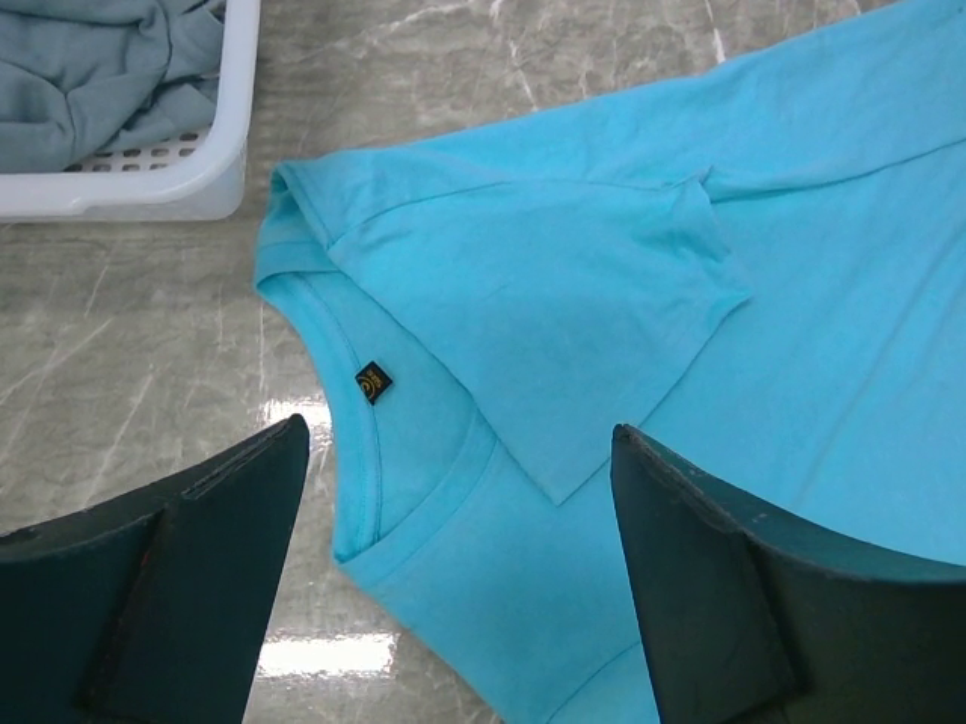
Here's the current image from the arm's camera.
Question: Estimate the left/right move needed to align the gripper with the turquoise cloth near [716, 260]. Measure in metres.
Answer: Right by 0.14 metres.

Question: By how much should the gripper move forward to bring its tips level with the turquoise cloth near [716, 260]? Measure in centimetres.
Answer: 18 centimetres.

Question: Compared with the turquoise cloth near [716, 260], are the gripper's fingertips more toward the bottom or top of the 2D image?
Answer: Bottom.

